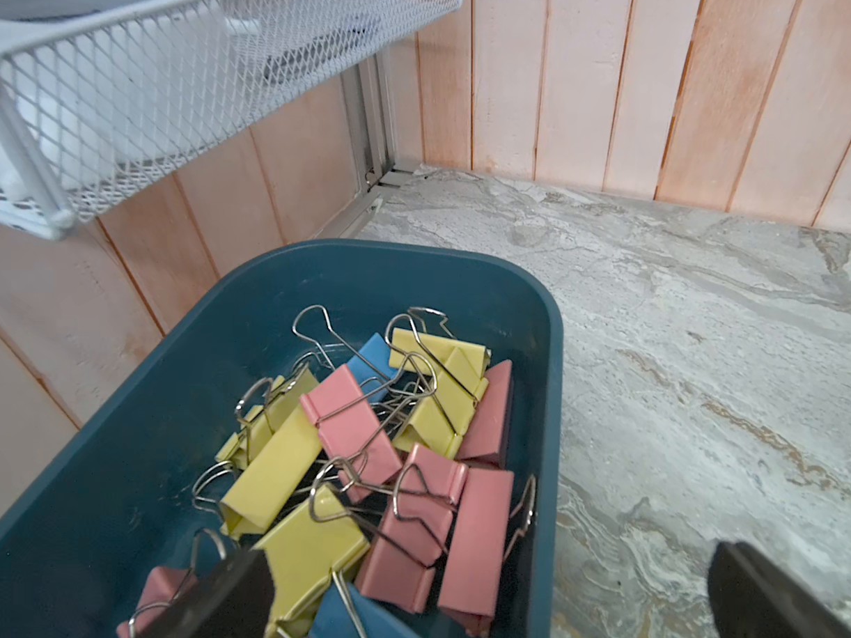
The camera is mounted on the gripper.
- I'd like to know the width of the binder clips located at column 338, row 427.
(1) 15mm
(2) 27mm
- 2
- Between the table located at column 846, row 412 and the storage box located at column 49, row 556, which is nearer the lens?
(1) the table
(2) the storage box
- 2
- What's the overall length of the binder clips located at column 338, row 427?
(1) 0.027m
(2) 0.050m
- 2
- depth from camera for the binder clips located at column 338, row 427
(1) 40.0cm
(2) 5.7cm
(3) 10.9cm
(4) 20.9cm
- 4
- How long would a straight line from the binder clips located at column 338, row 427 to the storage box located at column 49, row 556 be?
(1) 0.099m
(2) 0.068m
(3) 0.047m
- 1
